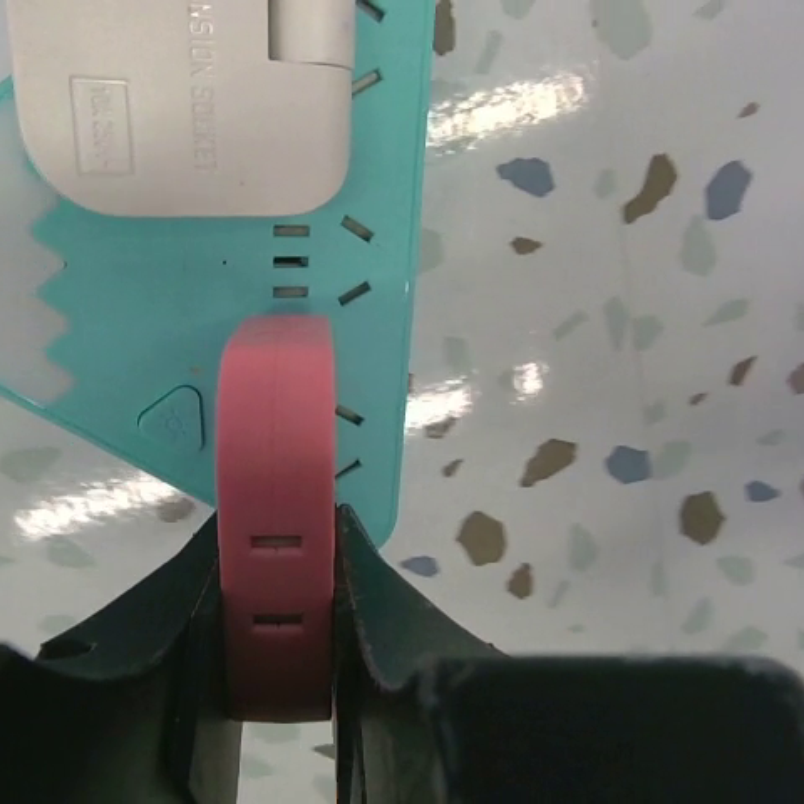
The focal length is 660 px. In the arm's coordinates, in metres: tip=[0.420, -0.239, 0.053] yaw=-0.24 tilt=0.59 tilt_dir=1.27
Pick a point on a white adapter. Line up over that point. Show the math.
White adapter: at (164, 108)
Going straight down, the gripper lands at: (289, 515)
Gap right in the image ≈ -0.019 m
Gap up in the image ≈ 0.081 m
Image right, in the arm's axes = (cos(yaw), sin(yaw)) = (cos(-0.24), sin(-0.24)) = (0.971, -0.238)
Image up, in the arm's axes = (-sin(yaw), cos(yaw)) = (0.238, 0.971)
Move = gap right × image right + gap up × image up = -0.019 × (0.971, -0.238) + 0.081 × (0.238, 0.971) = (0.001, 0.083) m
Goal = tip + move = (0.420, -0.239) + (0.001, 0.083) = (0.421, -0.156) m
Distance to move = √(0.001² + 0.083²) = 0.083 m
Lined up already (within 0.02 m)? 0.083 ≥ 0.02, so no
